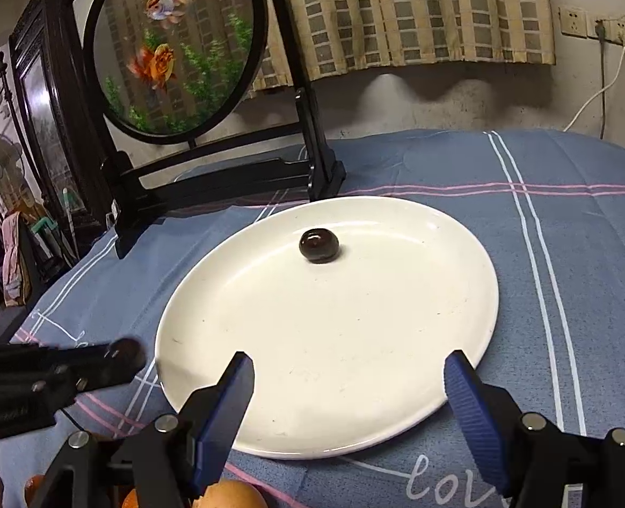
<question>How far off is the surface at (384, 128) from whoever took this picture?</question>
<answer>97.2 centimetres</answer>
<question>Please report the distance between the lens and the surface at (593, 313).</question>
<answer>16.0 centimetres</answer>
<question>What's the range from the camera to the surface at (490, 296)?</question>
<answer>18.0 centimetres</answer>
<question>which is nearer, the surface at (198, 292) or the surface at (477, 291)</question>
<answer>The surface at (477, 291)</answer>
<question>What's the depth of the surface at (474, 252) in this frame?</question>
<answer>22.0 centimetres</answer>
<question>Less than 60 centimetres from the camera: is that where the surface at (321, 182) is? Return a boolean.</question>
<answer>True</answer>
